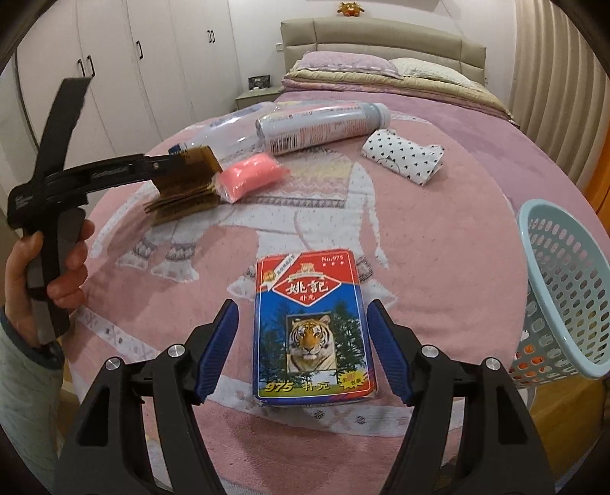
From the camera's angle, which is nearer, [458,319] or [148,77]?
[458,319]

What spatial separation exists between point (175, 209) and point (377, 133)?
0.234 meters

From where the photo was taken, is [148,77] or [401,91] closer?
[148,77]

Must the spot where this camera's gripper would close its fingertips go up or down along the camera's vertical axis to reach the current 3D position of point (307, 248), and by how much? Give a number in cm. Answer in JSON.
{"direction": "up", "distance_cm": 3.5}

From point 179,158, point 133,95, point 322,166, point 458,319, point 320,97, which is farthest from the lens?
point 320,97

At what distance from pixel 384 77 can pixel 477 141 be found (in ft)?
2.646

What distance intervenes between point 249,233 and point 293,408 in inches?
5.25

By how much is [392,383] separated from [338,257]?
76 millimetres

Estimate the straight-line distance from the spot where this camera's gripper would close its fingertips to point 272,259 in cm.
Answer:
3.6

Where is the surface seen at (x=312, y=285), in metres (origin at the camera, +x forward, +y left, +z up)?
(0.124, -0.004, -0.020)

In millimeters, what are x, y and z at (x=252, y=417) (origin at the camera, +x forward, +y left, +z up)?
(100, 28, -92)

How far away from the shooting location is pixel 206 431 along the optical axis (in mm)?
94

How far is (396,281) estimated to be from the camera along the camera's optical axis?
144 millimetres

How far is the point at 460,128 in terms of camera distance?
31.36 inches

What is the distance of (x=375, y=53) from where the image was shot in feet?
4.417

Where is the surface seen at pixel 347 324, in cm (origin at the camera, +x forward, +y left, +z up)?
(10.8, -2.1, -3.8)

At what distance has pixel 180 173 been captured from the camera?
0.695 ft

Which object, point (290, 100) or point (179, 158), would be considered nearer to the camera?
point (179, 158)

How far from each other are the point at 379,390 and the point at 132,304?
0.193 m

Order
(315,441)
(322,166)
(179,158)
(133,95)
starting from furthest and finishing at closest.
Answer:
1. (133,95)
2. (322,166)
3. (179,158)
4. (315,441)

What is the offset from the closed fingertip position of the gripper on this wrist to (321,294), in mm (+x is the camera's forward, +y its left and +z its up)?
(-9, -8, 12)

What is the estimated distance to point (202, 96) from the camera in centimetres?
134.1

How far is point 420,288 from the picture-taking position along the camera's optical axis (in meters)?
0.138

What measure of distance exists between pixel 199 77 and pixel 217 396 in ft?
6.078

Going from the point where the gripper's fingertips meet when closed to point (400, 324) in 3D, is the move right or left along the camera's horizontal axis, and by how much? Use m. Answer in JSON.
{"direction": "right", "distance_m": 0.055}

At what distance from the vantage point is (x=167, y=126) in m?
1.080

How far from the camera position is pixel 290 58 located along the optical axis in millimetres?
1516
